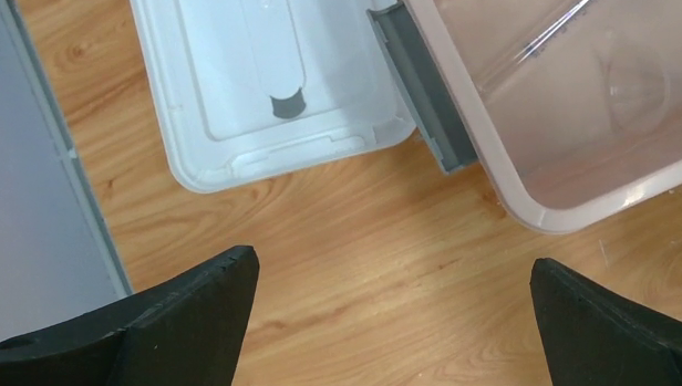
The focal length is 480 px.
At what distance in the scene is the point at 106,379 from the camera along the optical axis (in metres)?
0.079

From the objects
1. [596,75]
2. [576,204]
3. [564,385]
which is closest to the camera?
[564,385]

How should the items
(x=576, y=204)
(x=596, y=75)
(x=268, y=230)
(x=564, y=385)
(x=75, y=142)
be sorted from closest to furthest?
(x=564, y=385) → (x=576, y=204) → (x=596, y=75) → (x=268, y=230) → (x=75, y=142)

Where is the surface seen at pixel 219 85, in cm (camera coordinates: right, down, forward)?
(-10.3, -9.2, 42.6)

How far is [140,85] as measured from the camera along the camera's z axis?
0.446m

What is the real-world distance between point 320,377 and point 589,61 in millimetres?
342

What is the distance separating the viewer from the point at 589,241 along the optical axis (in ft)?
1.188

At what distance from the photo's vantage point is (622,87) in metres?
0.354

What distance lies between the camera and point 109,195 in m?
0.451

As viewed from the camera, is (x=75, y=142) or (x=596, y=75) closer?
(x=596, y=75)

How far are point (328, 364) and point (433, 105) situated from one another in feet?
0.832

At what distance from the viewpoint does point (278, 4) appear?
41.7 centimetres

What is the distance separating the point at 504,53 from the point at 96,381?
371mm

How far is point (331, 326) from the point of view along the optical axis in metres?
0.408

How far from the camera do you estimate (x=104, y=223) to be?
454 mm

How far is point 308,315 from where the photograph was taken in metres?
0.412

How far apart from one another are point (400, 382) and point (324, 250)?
128 millimetres

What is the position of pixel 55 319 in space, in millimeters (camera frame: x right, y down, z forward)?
(-232, 104, 414)

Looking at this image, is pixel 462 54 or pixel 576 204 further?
pixel 462 54

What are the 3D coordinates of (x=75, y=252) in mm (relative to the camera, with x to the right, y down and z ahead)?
(-240, 55, 461)

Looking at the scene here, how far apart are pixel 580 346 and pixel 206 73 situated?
393 mm

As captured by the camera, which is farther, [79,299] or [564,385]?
[79,299]

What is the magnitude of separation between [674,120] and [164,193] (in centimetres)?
43.0
